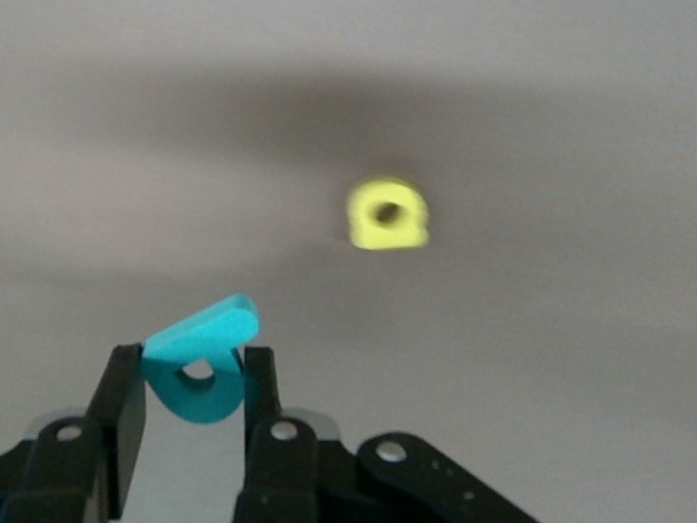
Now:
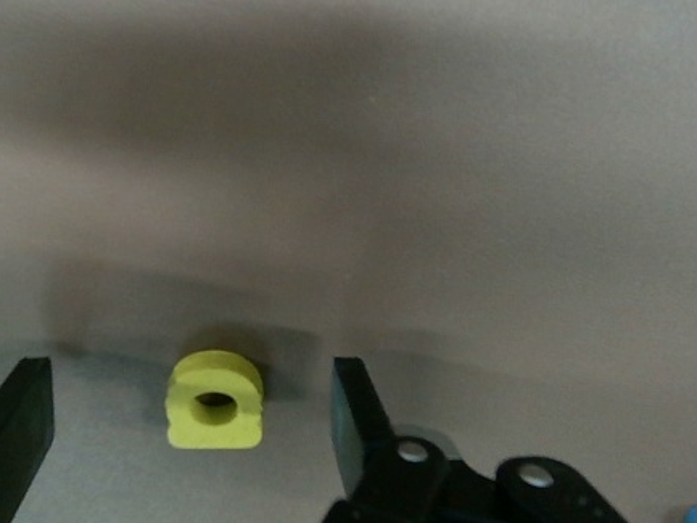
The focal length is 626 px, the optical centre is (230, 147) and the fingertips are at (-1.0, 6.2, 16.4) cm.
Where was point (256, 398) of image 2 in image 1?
[421, 205]
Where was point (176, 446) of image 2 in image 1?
[361, 247]
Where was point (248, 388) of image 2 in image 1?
[414, 198]
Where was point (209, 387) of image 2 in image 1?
[383, 199]
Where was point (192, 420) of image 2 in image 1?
[372, 226]
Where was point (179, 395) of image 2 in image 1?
[360, 206]
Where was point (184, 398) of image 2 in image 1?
[364, 209]
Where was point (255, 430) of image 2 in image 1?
[423, 232]
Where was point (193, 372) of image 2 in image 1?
[371, 186]
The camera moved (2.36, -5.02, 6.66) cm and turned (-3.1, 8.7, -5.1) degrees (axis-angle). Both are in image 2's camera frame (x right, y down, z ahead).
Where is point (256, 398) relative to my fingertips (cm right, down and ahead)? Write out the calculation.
Same point in image 1: (421, 205)
Lens distortion: small
Without the rotation = (421, 205) rotated by (3.1, -8.7, 5.1) degrees = (316, 182)
Parallax in y = 182 - 398 = -216 px
Pixels from centre = 182 - 147 = 35 px
Depth = (focal length · move down - pixels from centre · move ahead) / parallax = (626 · (-5.02) - 35 · 6.66) / (-216) = (-3142.52 - 233.1) / (-216) = -3375.62 / (-216) = 15.6 cm
Right of the camera = (x - centre x) · depth / focal length = (256 - 230) · 15.6 / 626 = 0.6 cm
Down from the camera = (y - centre y) · depth / focal length = (398 - 147) · 15.6 / 626 = 6.3 cm
Offset = (right, down, depth) - fingertips = (0.6, 6.3, 15.6) - (-1.0, 6.2, 16.4) = (1.6, 0.1, -0.8) cm
Between the fingers? yes
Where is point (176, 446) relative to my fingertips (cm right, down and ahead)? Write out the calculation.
Same point in image 1: (361, 247)
Lens distortion: small
Without the rotation = (361, 247) rotated by (3.1, -8.7, 5.1) degrees = (256, 218)
Parallax in y = 218 - 446 = -228 px
Pixels from centre = 218 - 147 = 71 px
Depth = (focal length · move down - pixels from centre · move ahead) / parallax = (626 · (-5.02) - 71 · 6.66) / (-228) = (-3142.52 - 472.86) / (-228) = -3615.38 / (-228) = 15.9 cm
Right of the camera = (x - centre x) · depth / focal length = (176 - 230) · 15.9 / 626 = -1.4 cm
Down from the camera = (y - centre y) · depth / focal length = (446 - 147) · 15.9 / 626 = 7.6 cm
Offset = (right, down, depth) - fingertips = (-1.4, 7.6, 15.9) - (-1.0, 6.2, 16.4) = (-0.4, 1.4, -0.5) cm
Between the fingers? maybe
